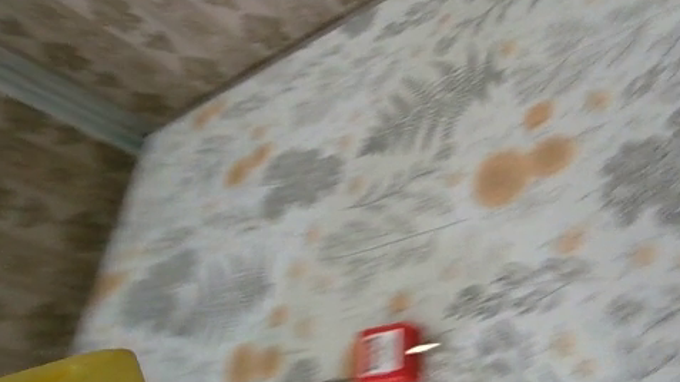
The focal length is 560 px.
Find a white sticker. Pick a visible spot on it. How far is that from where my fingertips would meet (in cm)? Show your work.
Where the fingertips would meet: pixel (421, 372), depth ≈ 9.3 cm
White sticker: pixel (384, 349), depth ≈ 38.1 cm
Ahead = object depth - fingertip depth = 38.1 - 9.3 = 28.8 cm
Right of the fingertips ≈ -2.2 cm
Down from the fingertips ≈ 9.4 cm
Straight-line distance = √(ahead² + right² + down²) = √(28.8² + (-2.2)² + 9.4²) = 30.4 cm
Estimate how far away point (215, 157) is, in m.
0.71
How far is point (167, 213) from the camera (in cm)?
72.6
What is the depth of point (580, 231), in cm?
35.2
